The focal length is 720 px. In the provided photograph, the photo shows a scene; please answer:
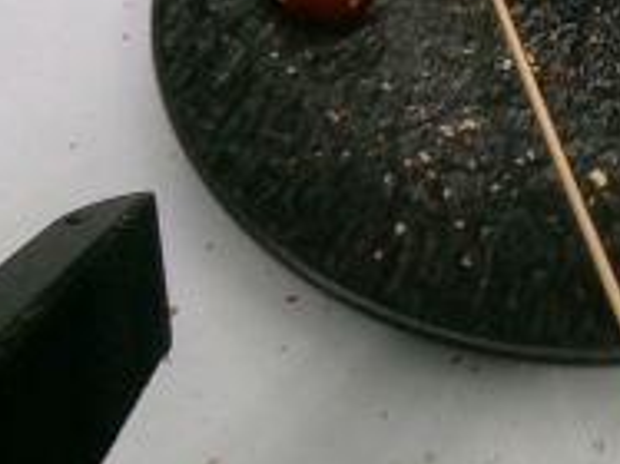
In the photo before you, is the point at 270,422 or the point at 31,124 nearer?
the point at 270,422

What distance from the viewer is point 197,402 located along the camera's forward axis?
0.555 ft

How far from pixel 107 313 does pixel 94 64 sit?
14.7cm

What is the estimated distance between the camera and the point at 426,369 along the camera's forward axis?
0.17 metres

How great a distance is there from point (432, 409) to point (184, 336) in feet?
0.20

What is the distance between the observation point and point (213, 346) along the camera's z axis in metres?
0.17

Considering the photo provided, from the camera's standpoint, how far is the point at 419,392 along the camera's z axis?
16.3 centimetres

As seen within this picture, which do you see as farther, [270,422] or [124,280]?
[270,422]

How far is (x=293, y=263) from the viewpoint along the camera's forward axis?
15.5cm

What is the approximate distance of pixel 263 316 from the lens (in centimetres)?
17.6

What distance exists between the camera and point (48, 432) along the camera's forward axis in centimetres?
7.5

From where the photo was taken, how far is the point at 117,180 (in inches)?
7.73

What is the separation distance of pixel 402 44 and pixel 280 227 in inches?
2.65

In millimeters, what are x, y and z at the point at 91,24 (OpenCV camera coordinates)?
(-64, -62, 220)

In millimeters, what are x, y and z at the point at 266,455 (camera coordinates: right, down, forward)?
(-9, 48, 162)

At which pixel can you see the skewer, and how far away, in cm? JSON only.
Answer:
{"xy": [558, 144], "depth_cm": 17.2}

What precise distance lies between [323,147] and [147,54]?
7.0 cm

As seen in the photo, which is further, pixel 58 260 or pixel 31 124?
pixel 31 124
